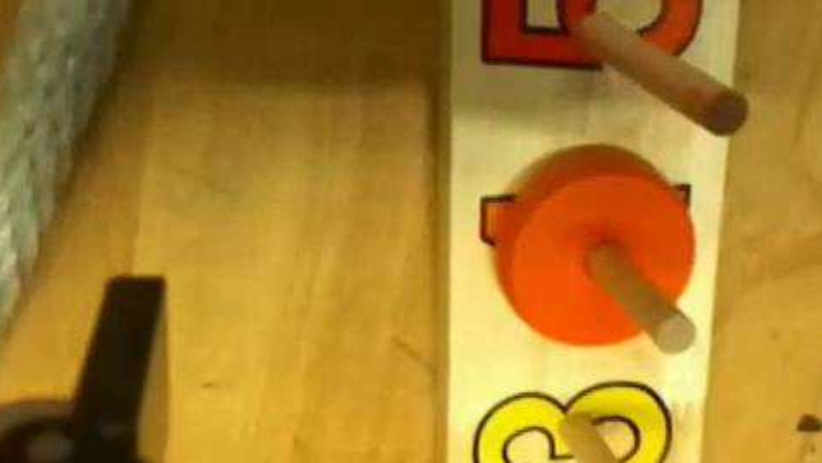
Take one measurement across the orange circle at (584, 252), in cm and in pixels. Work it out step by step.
Actual span: about 3.7 cm
Endpoints: (520, 317), (661, 176)
Span in pixels = sqrt((661 - 520)^2 + (317 - 176)^2) = 199 px
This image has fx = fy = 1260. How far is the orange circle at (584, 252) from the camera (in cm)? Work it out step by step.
Distance from the camera = focal length * actual span / span in pixels = 1260 * 3.7 / 199 = 23.4 cm
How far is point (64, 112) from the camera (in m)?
0.224
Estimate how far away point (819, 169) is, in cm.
25.6
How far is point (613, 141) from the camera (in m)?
0.237
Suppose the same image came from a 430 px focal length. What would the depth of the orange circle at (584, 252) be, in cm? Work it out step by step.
Distance from the camera = focal length * actual span / span in pixels = 430 * 3.7 / 199 = 8.0 cm
